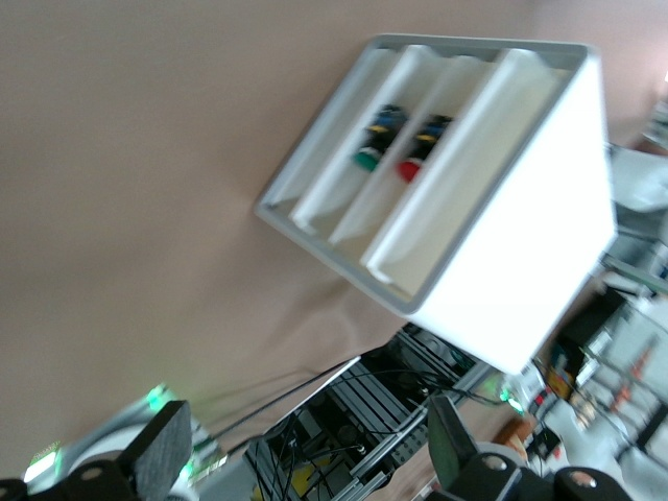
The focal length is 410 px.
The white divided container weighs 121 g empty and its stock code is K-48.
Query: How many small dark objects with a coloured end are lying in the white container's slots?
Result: Two of them
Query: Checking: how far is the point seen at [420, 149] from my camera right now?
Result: about 432 millimetres
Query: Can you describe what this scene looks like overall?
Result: A white divided tray with a grey rim sits on a plain tan surface, with a few small dark items in its slots. Around the lower and right edges there are dark gripper parts, black cables, metal framing and glowing green lights. The right side is a cluttered, blurry background.
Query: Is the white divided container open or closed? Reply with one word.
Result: Open
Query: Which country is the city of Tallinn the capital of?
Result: Tallinn is the capital of Estonia.
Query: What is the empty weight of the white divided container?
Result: 121 g
